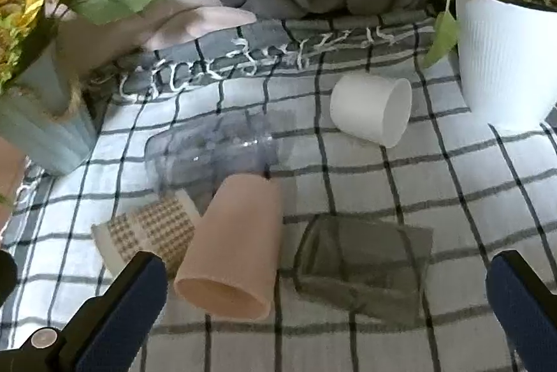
Which direction, right or left, would the white cup at [371, 108] need to go to end up on the other side of the pink cup at [225, 275] as seen by the camera?
Left
If the white cup at [371, 108] were moved to the other side of the pink cup at [225, 275], which way would it travel in the picture, right or left?
Left
Using clock directions with 12 straight ahead, is the white plant pot at [519, 56] nearer 9 o'clock or 3 o'clock for someone in front of the camera facing it?
9 o'clock
